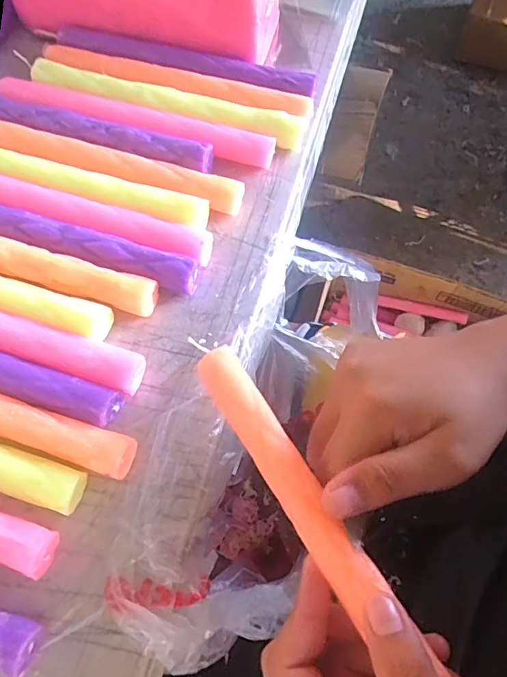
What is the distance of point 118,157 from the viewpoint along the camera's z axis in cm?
31.0

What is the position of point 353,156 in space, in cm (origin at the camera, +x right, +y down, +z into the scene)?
(22.4, -40.8, 107.9)

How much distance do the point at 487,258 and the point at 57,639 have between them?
1.21 metres

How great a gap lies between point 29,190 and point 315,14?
27.3cm

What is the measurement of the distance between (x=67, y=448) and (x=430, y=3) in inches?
72.69

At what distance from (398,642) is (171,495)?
0.13 meters

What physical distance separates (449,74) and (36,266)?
1546mm

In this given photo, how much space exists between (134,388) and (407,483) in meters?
0.14

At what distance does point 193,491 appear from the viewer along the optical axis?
0.25 metres

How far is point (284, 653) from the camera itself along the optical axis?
0.18 m

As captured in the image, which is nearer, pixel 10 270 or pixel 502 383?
pixel 502 383

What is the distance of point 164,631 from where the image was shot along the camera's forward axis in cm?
22.4

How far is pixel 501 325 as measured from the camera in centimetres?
25.4

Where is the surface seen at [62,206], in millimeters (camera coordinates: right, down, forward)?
(-117, -80, 294)

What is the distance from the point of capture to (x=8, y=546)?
0.22m

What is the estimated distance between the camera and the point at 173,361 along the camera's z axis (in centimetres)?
27.8

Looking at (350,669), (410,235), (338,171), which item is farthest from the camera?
(410,235)

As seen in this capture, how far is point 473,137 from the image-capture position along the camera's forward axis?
134.2 centimetres

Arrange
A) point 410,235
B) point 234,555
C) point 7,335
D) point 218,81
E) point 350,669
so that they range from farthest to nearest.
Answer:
point 410,235 → point 234,555 → point 218,81 → point 7,335 → point 350,669

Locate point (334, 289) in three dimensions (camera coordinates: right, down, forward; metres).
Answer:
(0.170, -0.103, 1.013)

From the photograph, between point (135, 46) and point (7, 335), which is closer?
point (7, 335)

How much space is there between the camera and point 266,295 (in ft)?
1.00
